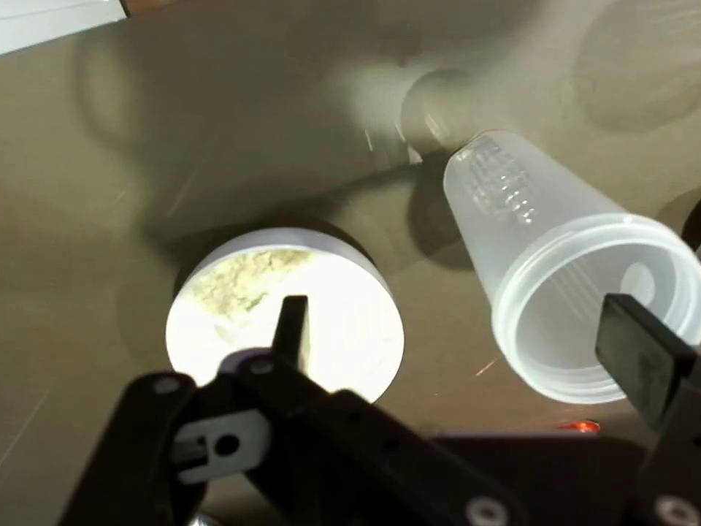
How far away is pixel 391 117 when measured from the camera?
0.367 meters

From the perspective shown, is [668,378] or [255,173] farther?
[255,173]

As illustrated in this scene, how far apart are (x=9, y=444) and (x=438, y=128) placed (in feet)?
1.570

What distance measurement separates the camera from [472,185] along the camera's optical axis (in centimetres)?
32.8

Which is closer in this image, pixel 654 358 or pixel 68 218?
pixel 654 358

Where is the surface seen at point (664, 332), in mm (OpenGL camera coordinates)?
(77, -17, -130)

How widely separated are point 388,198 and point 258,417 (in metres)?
0.302

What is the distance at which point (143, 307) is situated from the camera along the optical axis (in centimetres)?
43.4

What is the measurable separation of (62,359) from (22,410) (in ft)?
0.249

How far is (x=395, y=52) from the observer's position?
34.7 cm

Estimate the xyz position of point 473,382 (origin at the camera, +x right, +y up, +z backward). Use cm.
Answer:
(11.3, -11.0, -49.1)

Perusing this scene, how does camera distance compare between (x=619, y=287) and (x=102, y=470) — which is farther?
(x=619, y=287)

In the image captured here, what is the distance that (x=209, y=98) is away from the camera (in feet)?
1.167

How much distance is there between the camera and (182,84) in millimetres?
351

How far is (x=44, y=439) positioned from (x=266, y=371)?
0.490 meters

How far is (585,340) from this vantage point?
28.1cm

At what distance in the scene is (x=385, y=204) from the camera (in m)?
0.399
